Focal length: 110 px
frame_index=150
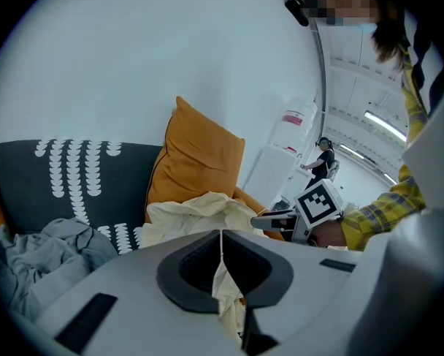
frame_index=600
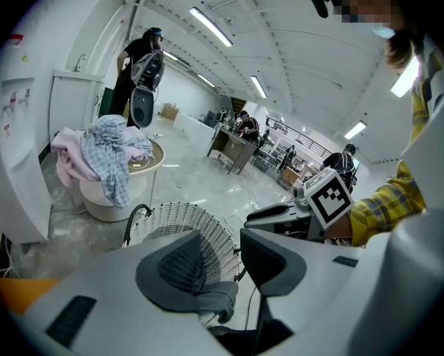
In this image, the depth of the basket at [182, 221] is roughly 48 cm.
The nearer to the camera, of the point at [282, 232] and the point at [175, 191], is the point at [282, 232].
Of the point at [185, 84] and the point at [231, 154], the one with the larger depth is the point at [185, 84].
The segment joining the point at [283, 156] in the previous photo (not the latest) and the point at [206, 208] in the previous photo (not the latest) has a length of 72 cm.
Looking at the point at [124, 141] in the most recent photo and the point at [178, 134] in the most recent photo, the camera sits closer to the point at [124, 141] in the most recent photo.
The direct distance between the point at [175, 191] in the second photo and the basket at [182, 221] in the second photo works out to 63 cm.
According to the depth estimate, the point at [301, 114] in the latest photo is 310 cm from the camera.
